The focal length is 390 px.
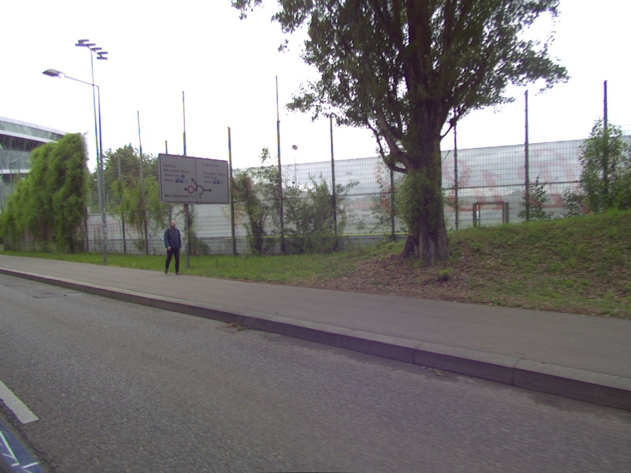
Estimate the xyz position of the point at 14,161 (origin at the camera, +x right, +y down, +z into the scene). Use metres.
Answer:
(-26.88, -6.48, 34.72)

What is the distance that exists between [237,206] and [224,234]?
59.0 inches

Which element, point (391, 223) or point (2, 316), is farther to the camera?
point (391, 223)

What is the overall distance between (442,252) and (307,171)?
30.1 feet

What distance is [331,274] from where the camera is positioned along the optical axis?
10.3m

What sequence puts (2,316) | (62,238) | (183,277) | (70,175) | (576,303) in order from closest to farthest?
(576,303), (2,316), (183,277), (70,175), (62,238)

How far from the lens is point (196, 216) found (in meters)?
19.3

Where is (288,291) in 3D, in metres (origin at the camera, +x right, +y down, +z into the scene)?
(-0.60, 1.19, 8.75)

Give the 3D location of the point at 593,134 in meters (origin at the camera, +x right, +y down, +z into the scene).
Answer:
(9.31, -3.33, 13.31)

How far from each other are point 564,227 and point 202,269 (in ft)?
37.8

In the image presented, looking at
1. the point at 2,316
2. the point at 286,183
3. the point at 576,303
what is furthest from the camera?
the point at 286,183

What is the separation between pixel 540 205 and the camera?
14914 mm

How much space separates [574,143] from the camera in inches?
571

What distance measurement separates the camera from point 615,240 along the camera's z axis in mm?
8456

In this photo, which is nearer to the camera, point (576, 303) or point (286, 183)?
point (576, 303)

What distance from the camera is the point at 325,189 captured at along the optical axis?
566 inches

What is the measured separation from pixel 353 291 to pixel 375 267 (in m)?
1.84

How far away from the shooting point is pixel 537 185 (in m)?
14.9

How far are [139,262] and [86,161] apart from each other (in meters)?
13.7

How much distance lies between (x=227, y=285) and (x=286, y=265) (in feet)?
10.5

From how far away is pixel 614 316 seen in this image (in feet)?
18.6

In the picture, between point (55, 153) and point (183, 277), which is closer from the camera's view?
point (183, 277)

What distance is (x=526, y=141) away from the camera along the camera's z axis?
14.9 m
